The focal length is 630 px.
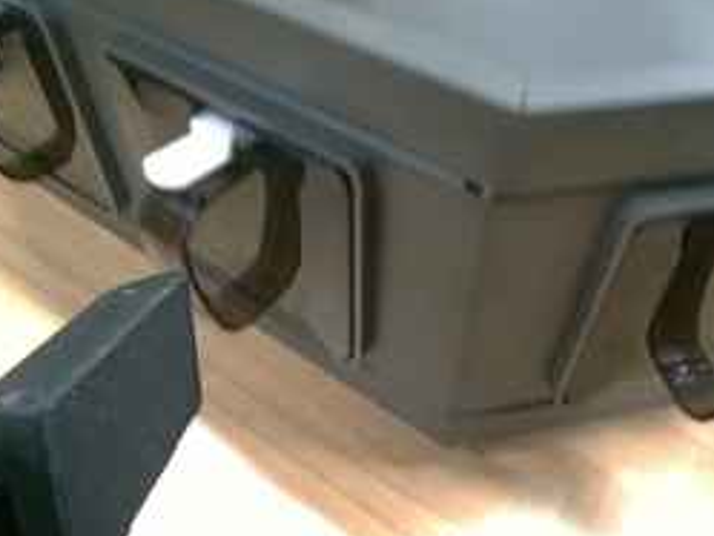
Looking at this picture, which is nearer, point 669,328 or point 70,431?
point 70,431

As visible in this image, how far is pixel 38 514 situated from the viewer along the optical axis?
0.065 meters

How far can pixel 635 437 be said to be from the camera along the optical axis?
21.0 centimetres

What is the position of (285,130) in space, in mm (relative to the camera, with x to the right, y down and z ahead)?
(-13, -25, 113)

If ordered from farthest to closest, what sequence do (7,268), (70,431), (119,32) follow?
(7,268), (119,32), (70,431)

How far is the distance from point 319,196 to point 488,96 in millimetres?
39

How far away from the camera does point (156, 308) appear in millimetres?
85

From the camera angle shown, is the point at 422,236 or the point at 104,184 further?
the point at 104,184

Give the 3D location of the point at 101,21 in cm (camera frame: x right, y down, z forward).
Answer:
(-5.9, -5.7, 14.8)

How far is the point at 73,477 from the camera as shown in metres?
0.066

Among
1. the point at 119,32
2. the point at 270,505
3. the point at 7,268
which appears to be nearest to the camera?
the point at 119,32

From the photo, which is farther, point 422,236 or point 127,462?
point 422,236

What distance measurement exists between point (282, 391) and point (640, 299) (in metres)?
0.141

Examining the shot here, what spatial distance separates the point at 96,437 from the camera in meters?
0.071

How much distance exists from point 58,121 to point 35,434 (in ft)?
0.498

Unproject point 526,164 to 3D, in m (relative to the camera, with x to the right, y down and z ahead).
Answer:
(0.028, -0.017, 0.102)

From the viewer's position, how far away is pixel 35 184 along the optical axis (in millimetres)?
300

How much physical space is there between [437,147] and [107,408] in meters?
0.067

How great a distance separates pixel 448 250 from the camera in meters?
0.123

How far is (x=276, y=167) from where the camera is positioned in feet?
0.387

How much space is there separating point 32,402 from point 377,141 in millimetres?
74

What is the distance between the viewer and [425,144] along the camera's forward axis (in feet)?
0.362
